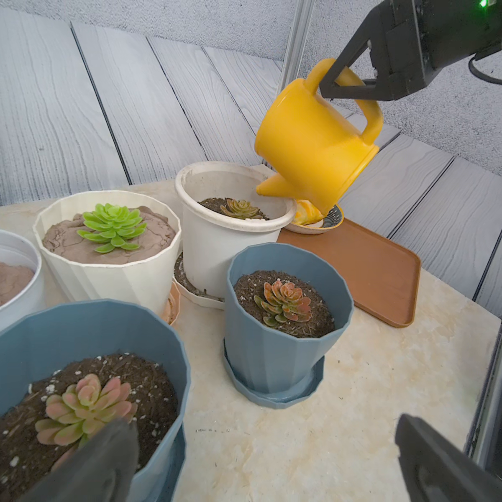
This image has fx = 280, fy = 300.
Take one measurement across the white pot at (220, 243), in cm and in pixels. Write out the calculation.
Physical span ≈ 17.5 cm
Edges: (182, 257), (258, 171)
Span in pixels = √((258 - 182)² + (257 - 171)²) = 115 px
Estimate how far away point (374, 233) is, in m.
0.681
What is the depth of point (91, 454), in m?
0.072
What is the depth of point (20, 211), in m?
0.452
